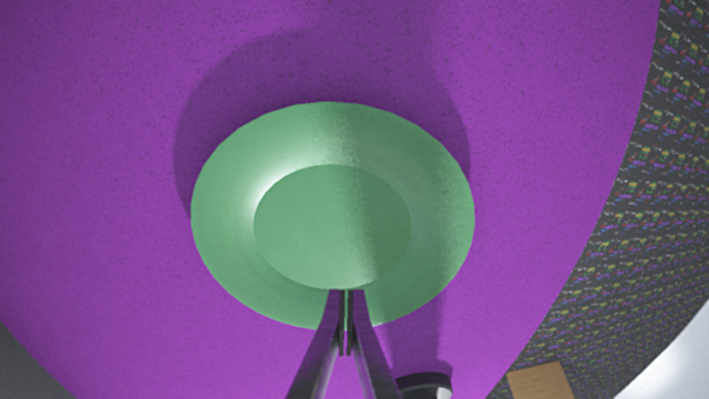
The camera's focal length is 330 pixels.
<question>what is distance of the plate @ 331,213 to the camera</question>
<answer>Roughly 0.213 m</answer>
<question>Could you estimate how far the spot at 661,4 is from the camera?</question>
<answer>Roughly 0.773 m</answer>
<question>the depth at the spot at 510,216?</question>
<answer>Roughly 0.226 m</answer>
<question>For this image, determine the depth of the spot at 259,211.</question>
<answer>Roughly 0.211 m</answer>
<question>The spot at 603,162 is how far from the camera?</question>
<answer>Roughly 0.202 m</answer>
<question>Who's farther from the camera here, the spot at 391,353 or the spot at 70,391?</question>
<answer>The spot at 70,391</answer>
